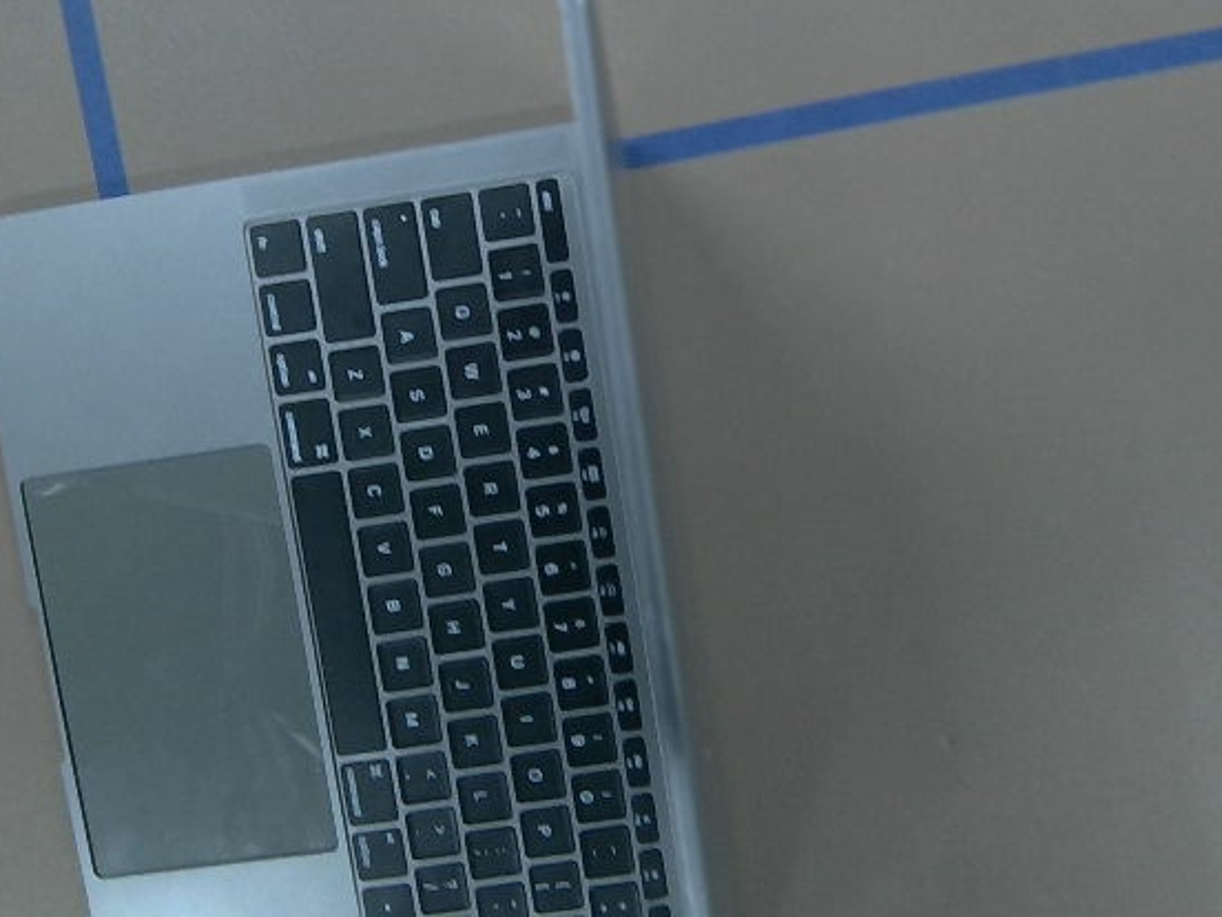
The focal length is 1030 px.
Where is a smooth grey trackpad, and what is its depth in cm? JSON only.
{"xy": [182, 663], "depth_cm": 34.5}
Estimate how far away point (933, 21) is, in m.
0.328
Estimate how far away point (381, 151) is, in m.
0.338
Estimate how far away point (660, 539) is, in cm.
34.1
